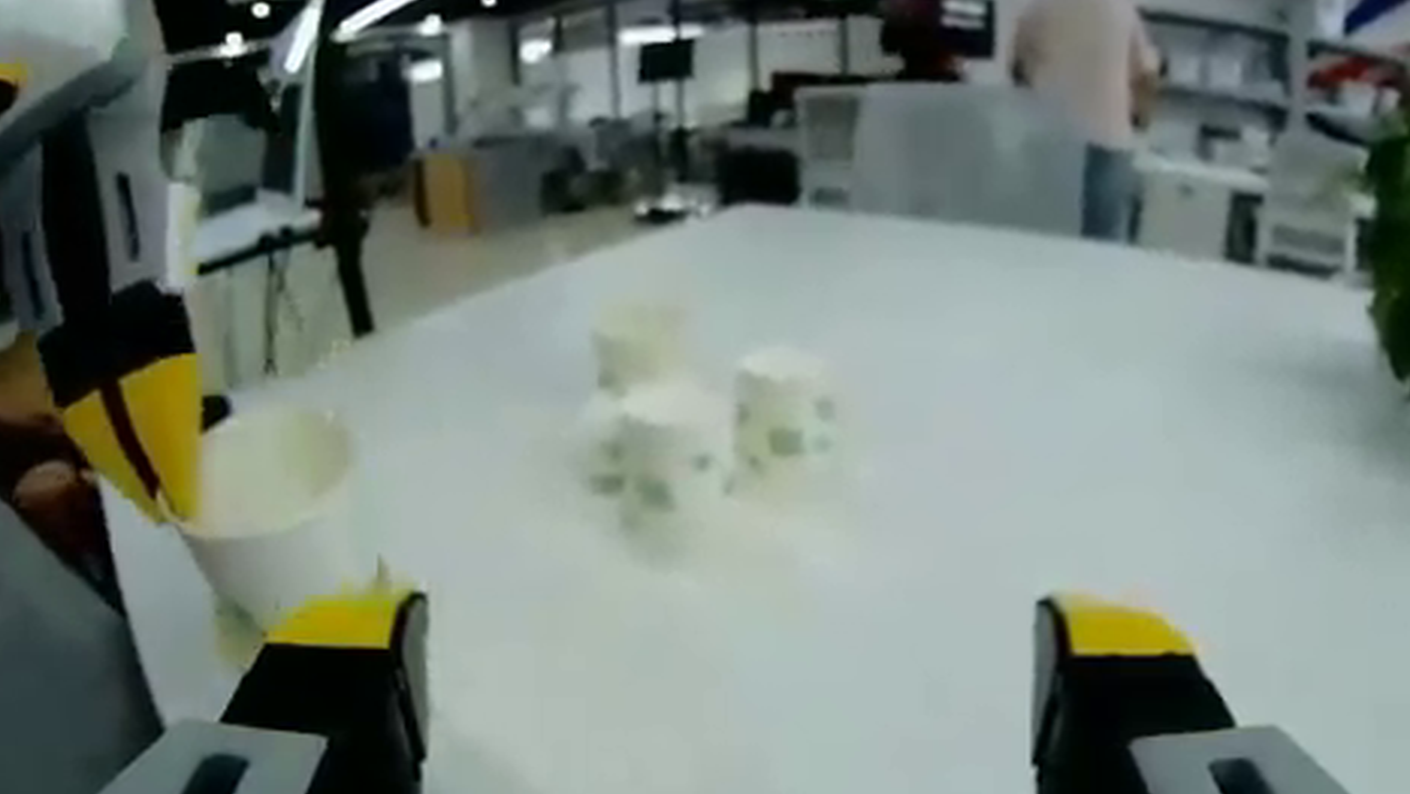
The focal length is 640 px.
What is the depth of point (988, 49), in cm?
274.1
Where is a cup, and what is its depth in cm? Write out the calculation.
Pixel: (641, 333)
Opposite edges: (593, 347), (683, 347)
Span in pixels = 683 - 593 = 90 px
True span ≈ 5.9 cm
Distance from the camera = focal length · true span / span in pixels = 640 · 5.9 / 90 = 42.0 cm
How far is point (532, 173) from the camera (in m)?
5.09
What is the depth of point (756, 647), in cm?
26.0
